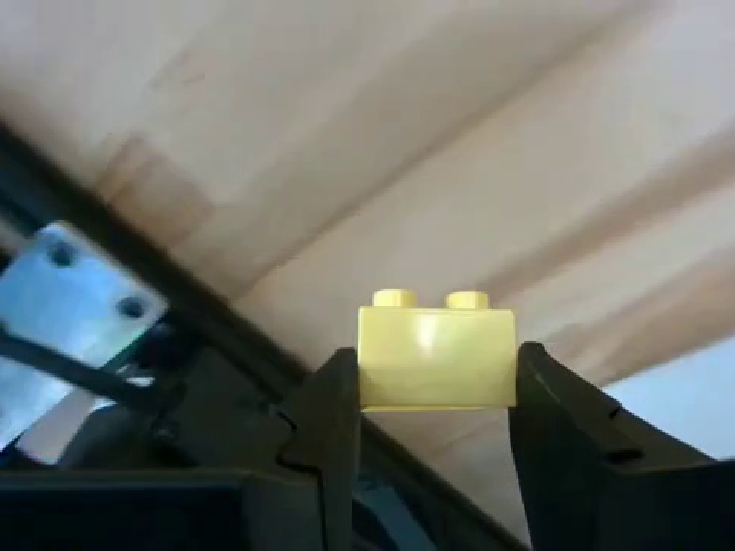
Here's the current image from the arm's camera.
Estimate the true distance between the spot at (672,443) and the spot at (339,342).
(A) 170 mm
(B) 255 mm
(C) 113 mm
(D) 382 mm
(A)
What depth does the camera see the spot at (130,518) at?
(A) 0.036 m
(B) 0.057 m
(A)
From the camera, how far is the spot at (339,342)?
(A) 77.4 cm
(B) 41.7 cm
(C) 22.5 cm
(C)
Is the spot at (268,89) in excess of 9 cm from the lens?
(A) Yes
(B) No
(A)
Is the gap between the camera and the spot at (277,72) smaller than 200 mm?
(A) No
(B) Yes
(B)
